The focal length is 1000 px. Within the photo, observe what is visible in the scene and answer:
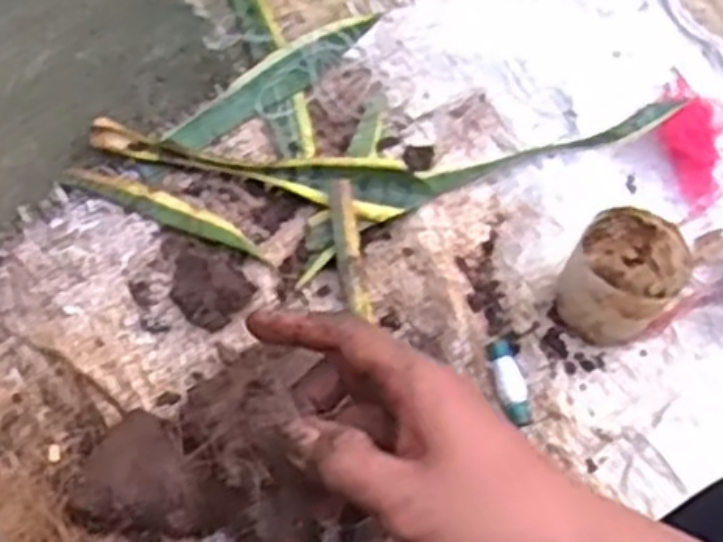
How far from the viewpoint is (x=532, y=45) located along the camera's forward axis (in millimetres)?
769

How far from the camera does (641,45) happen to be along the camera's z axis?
777 millimetres

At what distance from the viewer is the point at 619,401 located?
681 mm

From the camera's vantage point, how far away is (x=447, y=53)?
76.5 cm

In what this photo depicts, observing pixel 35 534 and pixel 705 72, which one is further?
pixel 705 72

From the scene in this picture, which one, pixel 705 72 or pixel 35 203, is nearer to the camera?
pixel 35 203

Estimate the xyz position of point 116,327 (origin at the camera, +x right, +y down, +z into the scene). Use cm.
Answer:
(-16.5, 3.8, 66.9)

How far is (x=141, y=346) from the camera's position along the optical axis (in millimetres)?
671

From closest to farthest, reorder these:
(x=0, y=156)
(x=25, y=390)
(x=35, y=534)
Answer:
1. (x=35, y=534)
2. (x=25, y=390)
3. (x=0, y=156)

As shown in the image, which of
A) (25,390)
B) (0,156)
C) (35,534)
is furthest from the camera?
(0,156)

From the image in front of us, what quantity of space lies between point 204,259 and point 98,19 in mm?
226

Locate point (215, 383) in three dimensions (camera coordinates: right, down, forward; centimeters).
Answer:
(-9.3, 7.2, 63.8)

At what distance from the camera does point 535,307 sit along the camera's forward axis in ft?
2.278

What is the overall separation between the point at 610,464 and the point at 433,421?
12.96 inches

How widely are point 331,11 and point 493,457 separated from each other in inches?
19.65

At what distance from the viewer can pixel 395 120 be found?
75.4 centimetres

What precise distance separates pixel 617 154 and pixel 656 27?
12.0 centimetres

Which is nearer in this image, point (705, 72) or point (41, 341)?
point (41, 341)

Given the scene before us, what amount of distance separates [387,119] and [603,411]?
26.7 centimetres

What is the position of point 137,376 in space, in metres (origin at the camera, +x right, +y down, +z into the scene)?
(-0.148, 0.069, 0.656)

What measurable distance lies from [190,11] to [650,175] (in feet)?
1.229

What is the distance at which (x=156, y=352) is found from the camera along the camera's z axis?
670 millimetres

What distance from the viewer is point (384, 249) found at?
708 mm
